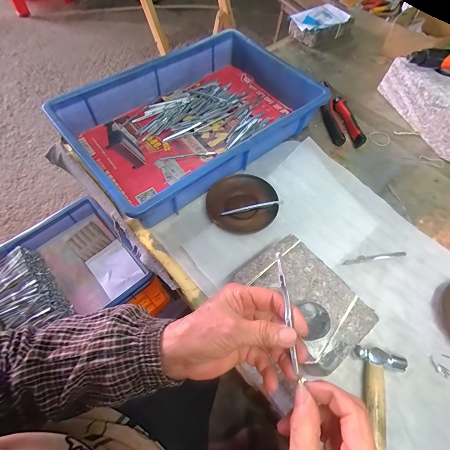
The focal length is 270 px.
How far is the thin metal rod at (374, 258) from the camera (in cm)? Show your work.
Opposite edges: (342, 262), (405, 252)
True span across the view ≈ 10.0 cm
Span in the image = √((405 - 342)² + (262 - 252)²) = 64 px
Depth = focal length × true span / span in the image = 270 × 10.0 / 64 = 42.2 cm
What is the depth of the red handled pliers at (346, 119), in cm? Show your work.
Opposite edges: (323, 81), (359, 147)
True span across the view ≈ 15.8 cm
Span in the image = √((359 - 323)² + (147 - 81)²) = 75 px
Depth = focal length × true span / span in the image = 270 × 15.8 / 75 = 56.9 cm
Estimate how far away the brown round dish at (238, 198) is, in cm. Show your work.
Opposite edges: (205, 205), (279, 206)
True span across the view ≈ 11.9 cm
Span in the image = √((279 - 205)² + (206 - 205)²) = 74 px
Depth = focal length × true span / span in the image = 270 × 11.9 / 74 = 43.4 cm
